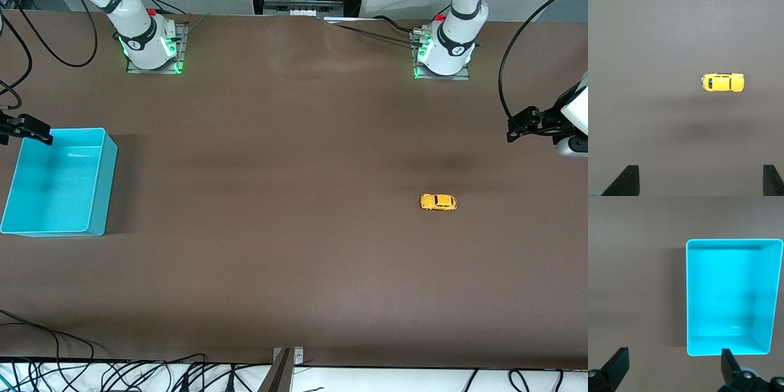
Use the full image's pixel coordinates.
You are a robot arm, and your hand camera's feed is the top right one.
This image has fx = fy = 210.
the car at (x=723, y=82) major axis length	109 mm
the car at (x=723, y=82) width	45 mm
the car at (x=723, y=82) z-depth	523 mm
